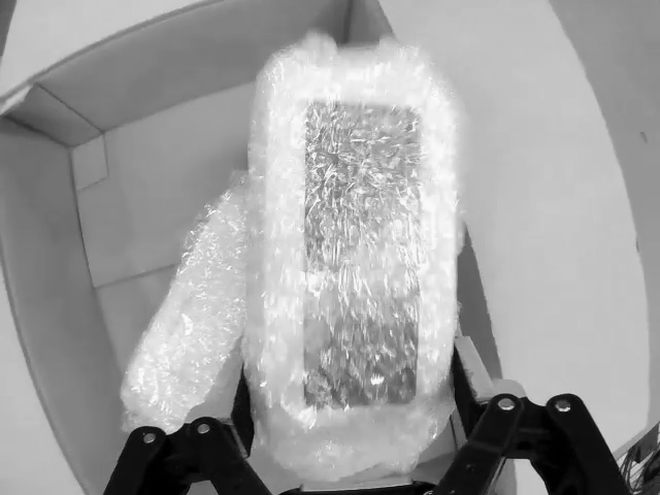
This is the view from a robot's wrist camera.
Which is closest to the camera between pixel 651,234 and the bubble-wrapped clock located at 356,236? the bubble-wrapped clock located at 356,236
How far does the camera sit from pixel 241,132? 268 mm
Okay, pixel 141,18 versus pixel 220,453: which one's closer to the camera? pixel 220,453
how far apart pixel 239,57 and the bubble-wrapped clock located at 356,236 189 mm
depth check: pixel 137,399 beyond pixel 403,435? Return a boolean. true
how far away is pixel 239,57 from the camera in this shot 230 mm
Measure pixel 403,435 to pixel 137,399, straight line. 153 mm
